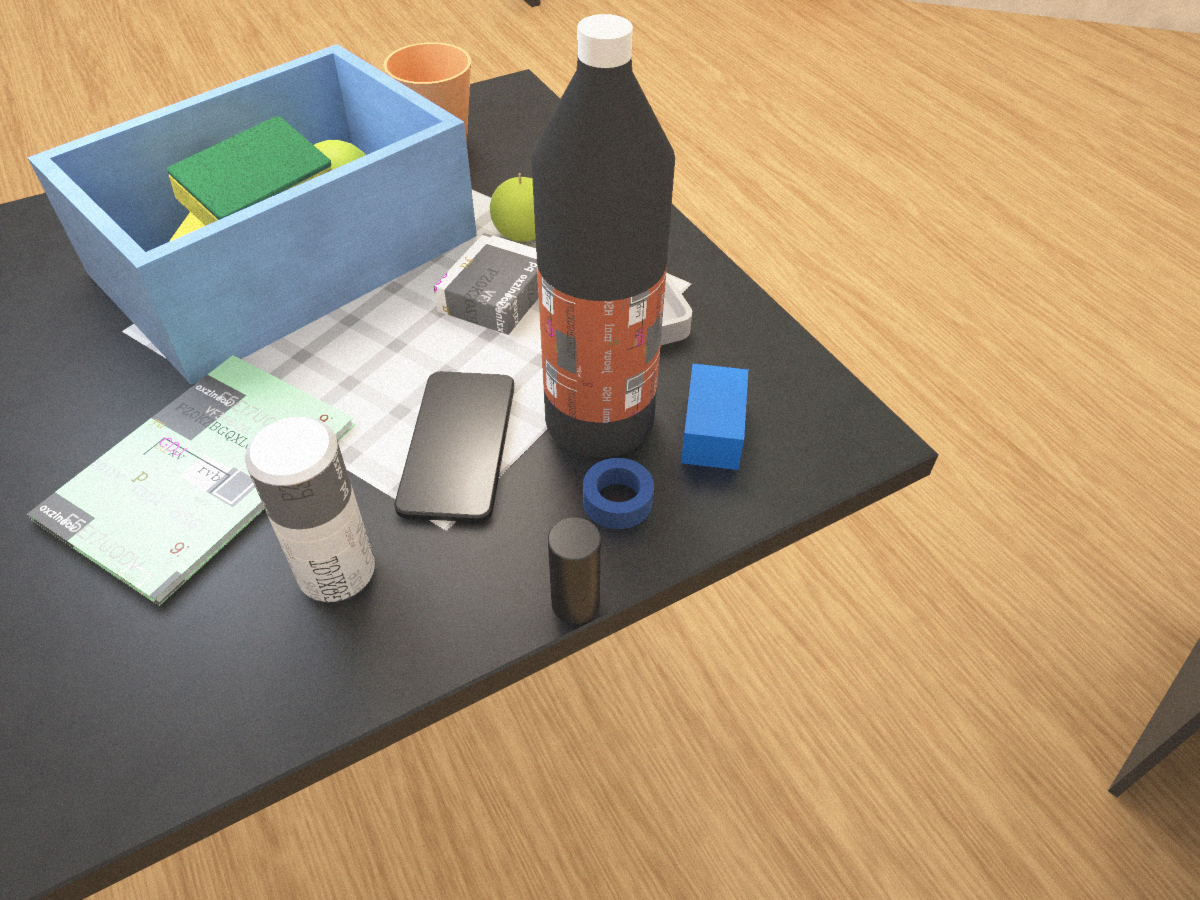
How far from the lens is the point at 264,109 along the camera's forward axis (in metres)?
0.861

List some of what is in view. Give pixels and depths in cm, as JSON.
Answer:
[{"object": "can", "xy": [311, 507], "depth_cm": 53.7}, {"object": "book", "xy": [178, 480], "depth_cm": 67.2}]

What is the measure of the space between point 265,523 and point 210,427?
0.104m

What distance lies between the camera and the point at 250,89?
84.1 centimetres

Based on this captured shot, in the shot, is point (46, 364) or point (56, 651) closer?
point (56, 651)

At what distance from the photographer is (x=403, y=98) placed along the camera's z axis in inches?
32.52

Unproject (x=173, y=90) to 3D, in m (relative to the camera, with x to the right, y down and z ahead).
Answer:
(-1.234, -1.040, 2.632)

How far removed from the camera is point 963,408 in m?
1.826

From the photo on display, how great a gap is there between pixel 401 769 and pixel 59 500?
2.651 feet

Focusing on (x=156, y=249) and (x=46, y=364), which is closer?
(x=156, y=249)

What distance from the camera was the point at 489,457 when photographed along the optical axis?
69.1 cm

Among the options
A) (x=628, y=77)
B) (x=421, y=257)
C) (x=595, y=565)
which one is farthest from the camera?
(x=421, y=257)

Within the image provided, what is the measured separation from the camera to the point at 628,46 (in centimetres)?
49.7

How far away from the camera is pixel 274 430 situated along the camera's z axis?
539 millimetres

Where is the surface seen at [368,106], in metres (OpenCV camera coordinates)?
(-0.225, -0.333, 0.883)

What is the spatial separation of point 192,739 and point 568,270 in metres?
0.369

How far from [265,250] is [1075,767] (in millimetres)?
1312

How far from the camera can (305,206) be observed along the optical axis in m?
0.731
